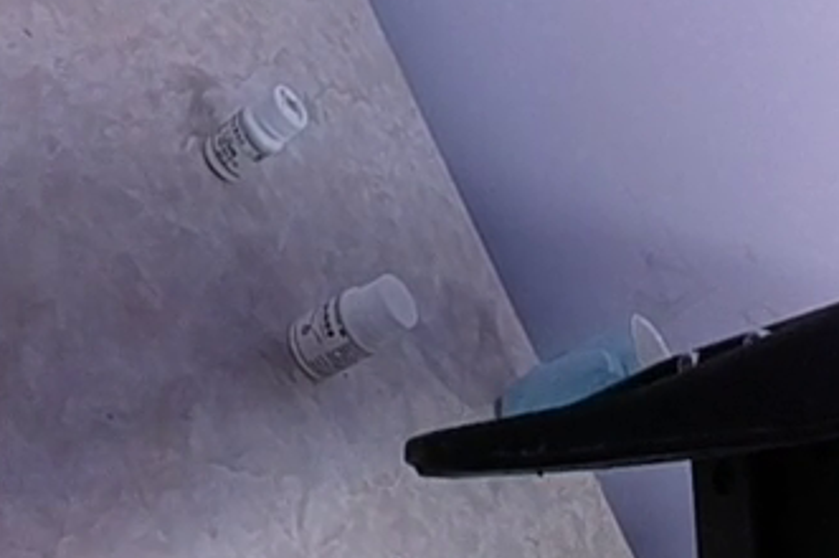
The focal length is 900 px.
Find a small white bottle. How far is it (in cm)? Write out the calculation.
Pixel: (363, 320)
Endpoints: (294, 358), (409, 294)
Size in pixels = √((409 - 294)² + (358 - 294)²) = 132 px
Physical size ≈ 6.6 cm
Distance = focal length × physical size / size in pixels = 900 × 6.6 / 132 = 45.0 cm
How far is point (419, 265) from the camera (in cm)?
60.5
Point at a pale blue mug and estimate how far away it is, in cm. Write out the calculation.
Pixel: (622, 341)
Endpoints: (498, 412), (657, 333)
Size in pixels = √((657 - 498)² + (412 - 333)²) = 178 px
Physical size ≈ 11.9 cm
Distance = focal length × physical size / size in pixels = 900 × 11.9 / 178 = 60.2 cm
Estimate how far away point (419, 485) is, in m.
0.478
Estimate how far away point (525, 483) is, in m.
0.598
